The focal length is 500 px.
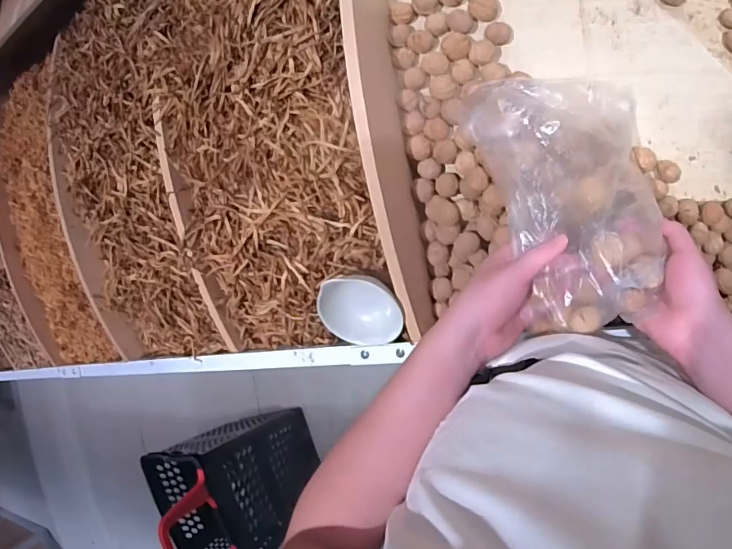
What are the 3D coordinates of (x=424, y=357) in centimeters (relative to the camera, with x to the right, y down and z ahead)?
(5.0, 7.1, 42.5)

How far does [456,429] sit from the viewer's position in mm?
364

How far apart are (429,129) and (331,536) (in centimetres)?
45.3

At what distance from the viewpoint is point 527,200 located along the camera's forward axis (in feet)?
1.51

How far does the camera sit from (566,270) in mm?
439

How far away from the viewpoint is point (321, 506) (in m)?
0.40

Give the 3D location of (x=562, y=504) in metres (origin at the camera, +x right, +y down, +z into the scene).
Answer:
(0.106, 0.129, 0.244)

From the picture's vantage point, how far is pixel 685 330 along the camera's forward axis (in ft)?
1.16

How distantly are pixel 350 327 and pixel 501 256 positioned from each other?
0.782 ft

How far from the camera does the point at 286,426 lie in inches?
60.94

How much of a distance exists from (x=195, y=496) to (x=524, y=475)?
0.98 metres

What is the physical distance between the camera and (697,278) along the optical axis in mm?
356

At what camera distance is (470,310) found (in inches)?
16.60

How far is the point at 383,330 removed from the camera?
641 millimetres

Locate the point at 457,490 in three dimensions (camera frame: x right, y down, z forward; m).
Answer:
(0.056, 0.143, 0.309)

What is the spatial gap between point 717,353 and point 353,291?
416mm

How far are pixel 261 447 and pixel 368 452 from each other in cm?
108.3
